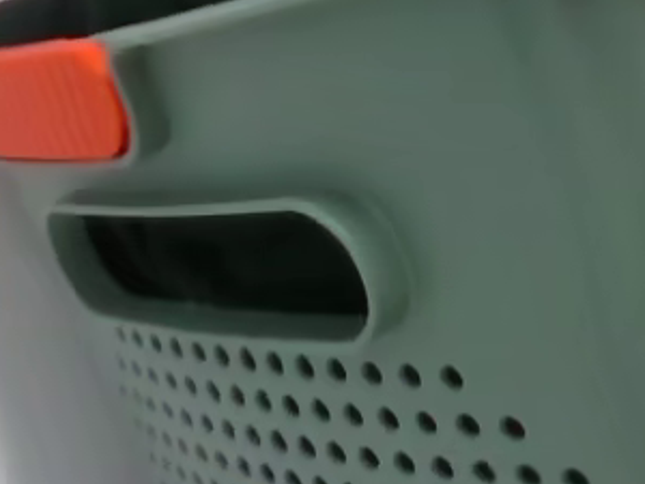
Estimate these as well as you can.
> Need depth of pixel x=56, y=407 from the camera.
44.9 centimeters.
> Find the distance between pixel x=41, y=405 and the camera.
44.5 centimeters.
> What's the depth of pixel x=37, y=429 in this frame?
44.5 centimeters.
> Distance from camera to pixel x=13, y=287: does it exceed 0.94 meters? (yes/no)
No.
